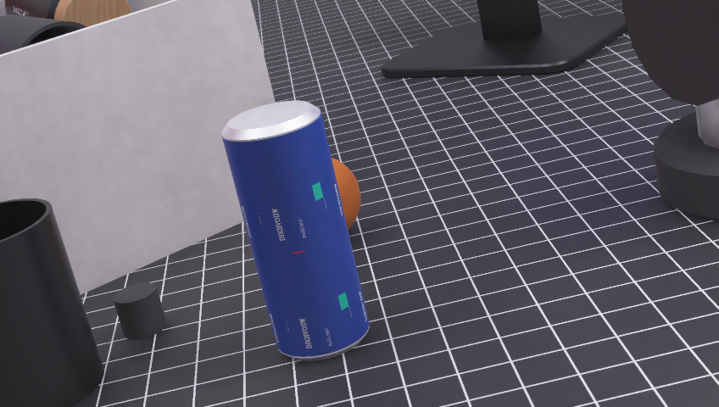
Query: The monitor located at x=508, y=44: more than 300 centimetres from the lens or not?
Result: no
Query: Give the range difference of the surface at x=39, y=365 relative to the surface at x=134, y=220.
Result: -18.5 centimetres
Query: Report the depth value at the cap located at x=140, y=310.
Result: 69.5 centimetres
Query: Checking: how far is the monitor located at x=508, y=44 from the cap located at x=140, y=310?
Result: 58.3 centimetres
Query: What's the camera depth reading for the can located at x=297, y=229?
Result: 59.6 centimetres
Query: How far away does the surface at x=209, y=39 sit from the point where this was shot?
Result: 81.9 centimetres
